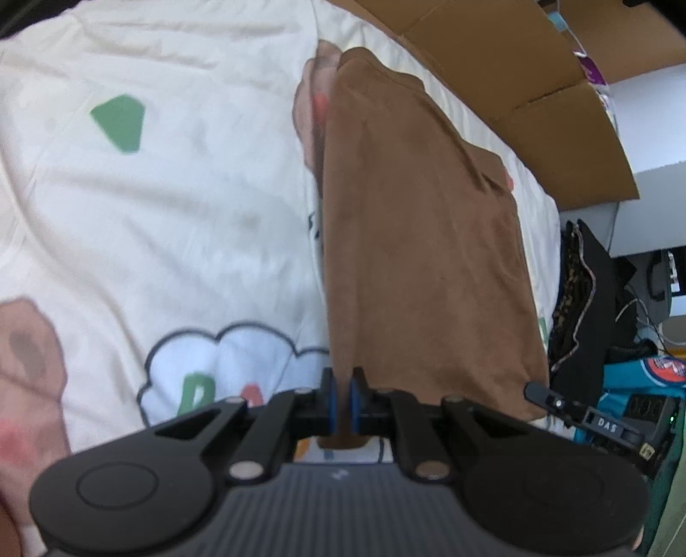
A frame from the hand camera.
1. depth from camera for the surface at (x=555, y=207)
(Unit: metres)
Close to 0.487 meters.
2. Say the depth of the surface at (x=148, y=167). (Unit: metres)
Around 0.165 meters.
3. Please tell me the depth of the surface at (x=176, y=201) as seen from the camera. (Unit: metres)
Looks like 0.176 meters.
4. The surface at (x=221, y=88) closer than the surface at (x=218, y=535)? Return a boolean.
False
